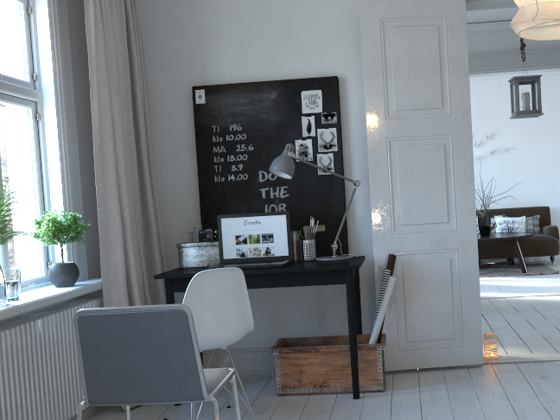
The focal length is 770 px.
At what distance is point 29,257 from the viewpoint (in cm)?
417

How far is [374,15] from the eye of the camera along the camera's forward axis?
475cm

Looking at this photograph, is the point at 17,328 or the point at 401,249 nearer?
the point at 17,328

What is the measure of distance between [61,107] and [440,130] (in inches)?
88.1

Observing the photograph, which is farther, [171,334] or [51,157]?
[51,157]

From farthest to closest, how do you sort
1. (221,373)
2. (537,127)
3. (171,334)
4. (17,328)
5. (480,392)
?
(537,127) > (480,392) > (17,328) > (221,373) > (171,334)

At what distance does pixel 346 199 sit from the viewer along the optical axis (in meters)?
4.97

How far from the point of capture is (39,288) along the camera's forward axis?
413 cm

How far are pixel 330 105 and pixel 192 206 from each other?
113 cm

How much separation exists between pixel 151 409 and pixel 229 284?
106cm

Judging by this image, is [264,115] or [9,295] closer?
[9,295]

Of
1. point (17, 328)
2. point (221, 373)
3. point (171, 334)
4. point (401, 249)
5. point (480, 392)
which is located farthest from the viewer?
point (401, 249)

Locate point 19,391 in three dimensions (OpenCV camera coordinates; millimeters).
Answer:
(-1134, 796, 3421)

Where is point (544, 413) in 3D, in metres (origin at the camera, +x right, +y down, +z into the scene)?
(1.32, 1.01, 3.69)

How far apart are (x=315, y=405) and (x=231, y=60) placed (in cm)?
229

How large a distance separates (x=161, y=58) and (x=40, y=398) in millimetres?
2433

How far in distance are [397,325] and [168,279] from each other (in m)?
1.46

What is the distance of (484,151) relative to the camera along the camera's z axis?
11619 mm

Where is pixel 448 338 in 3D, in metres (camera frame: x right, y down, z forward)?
(1.07, 0.81, 4.77)

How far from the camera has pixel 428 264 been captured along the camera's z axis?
4768mm

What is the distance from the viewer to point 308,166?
16.2 feet

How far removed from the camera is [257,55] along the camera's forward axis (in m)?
5.04

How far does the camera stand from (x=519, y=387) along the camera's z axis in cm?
421
